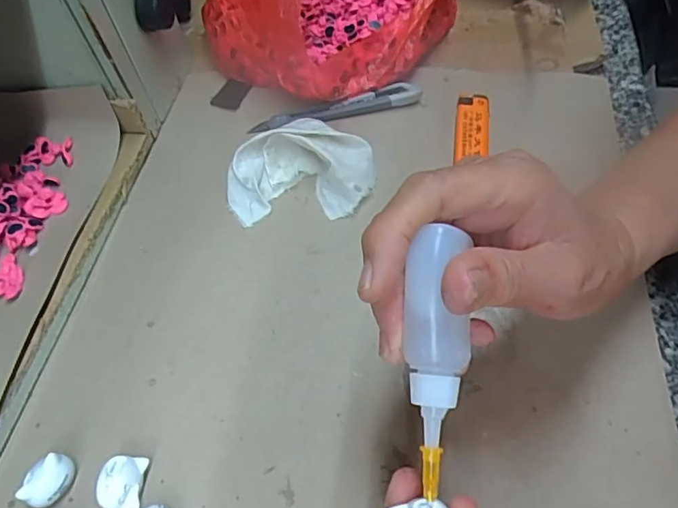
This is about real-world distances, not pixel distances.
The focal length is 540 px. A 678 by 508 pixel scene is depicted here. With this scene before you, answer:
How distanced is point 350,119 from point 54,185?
227 mm

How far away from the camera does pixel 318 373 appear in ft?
1.026

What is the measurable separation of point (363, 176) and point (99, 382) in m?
0.212

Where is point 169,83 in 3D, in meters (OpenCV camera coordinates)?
(-0.147, -0.148, 0.461)

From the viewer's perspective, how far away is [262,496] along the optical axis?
277mm

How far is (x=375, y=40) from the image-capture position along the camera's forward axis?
42.4 centimetres

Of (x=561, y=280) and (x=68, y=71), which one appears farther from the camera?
(x=68, y=71)

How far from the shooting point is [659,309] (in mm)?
323

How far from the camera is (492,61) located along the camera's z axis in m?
0.446

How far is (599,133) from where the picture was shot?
40.8 cm

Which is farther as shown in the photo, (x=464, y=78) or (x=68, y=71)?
(x=464, y=78)

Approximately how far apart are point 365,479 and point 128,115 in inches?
12.09

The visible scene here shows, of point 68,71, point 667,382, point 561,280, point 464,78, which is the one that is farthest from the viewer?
point 464,78

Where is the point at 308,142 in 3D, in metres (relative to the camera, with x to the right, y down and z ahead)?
(-0.021, -0.077, 0.373)

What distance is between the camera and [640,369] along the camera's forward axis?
0.996 ft

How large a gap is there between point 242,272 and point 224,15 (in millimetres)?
228

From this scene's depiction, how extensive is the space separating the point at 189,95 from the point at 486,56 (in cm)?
25.6

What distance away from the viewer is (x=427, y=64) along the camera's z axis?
0.443 m

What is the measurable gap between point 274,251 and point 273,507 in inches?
6.11

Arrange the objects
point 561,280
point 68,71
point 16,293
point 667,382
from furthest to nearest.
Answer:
1. point 68,71
2. point 16,293
3. point 667,382
4. point 561,280

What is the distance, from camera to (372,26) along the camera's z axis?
1.394ft

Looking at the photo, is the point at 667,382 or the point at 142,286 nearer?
the point at 667,382

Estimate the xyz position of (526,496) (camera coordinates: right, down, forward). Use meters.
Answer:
(0.087, 0.112, 0.258)
